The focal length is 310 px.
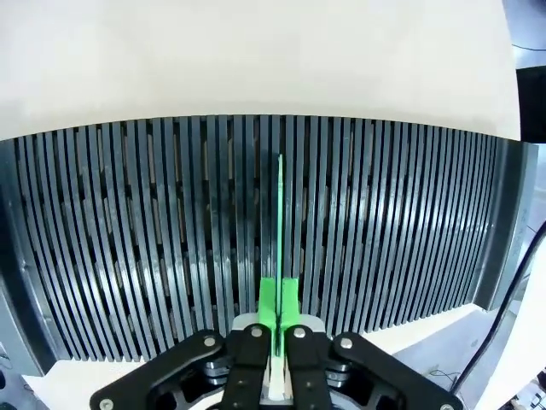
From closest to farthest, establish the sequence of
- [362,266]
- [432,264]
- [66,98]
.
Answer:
1. [66,98]
2. [362,266]
3. [432,264]

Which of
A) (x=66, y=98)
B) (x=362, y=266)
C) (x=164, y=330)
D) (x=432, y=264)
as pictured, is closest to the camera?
(x=66, y=98)

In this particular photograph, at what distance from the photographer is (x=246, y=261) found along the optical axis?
0.666ft

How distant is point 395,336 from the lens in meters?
0.293

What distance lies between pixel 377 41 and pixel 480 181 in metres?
0.154

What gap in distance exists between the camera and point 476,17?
0.678 ft

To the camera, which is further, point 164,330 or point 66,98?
point 164,330

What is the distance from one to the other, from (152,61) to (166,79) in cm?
1.6

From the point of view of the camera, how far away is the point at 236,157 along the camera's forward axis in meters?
0.180

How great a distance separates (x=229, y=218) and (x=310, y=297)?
0.089 metres

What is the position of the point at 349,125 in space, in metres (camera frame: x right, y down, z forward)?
(0.050, -0.057, 0.190)

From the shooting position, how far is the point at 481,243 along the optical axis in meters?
0.257

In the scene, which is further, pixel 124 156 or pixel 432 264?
pixel 432 264

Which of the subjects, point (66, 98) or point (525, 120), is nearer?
point (66, 98)

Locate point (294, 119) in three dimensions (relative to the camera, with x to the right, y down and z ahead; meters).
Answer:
(0.013, -0.058, 0.184)

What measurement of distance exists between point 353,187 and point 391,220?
4.4 centimetres

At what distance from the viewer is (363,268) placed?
0.743 feet

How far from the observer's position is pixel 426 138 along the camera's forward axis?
20.8 cm

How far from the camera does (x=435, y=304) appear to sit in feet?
0.869

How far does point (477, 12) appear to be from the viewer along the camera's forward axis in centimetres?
20.5

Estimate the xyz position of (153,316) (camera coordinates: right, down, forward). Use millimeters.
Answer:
(-85, 74, 197)

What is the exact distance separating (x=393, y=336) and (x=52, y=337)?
32.6cm

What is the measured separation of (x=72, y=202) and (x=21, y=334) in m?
0.110
